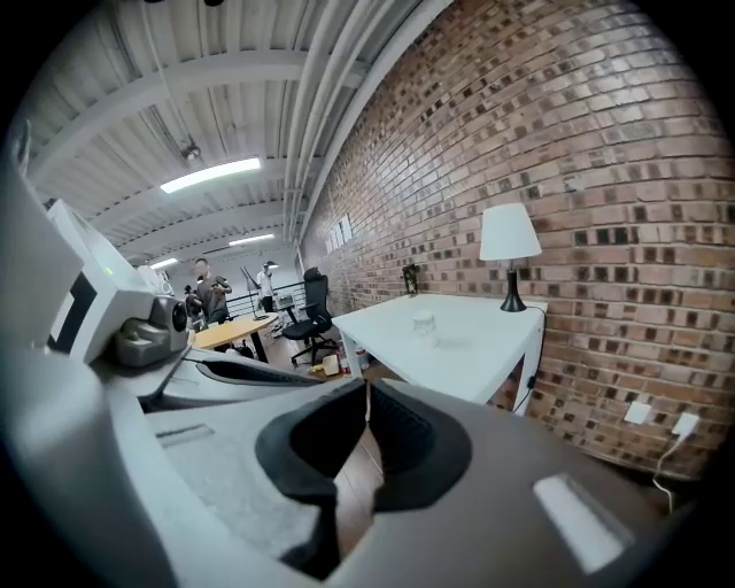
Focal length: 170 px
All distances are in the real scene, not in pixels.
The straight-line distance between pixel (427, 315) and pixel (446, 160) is 3ft.
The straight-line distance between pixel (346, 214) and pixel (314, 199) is 6ft.
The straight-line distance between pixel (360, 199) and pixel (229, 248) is 16ft.
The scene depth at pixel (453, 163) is 2ft.
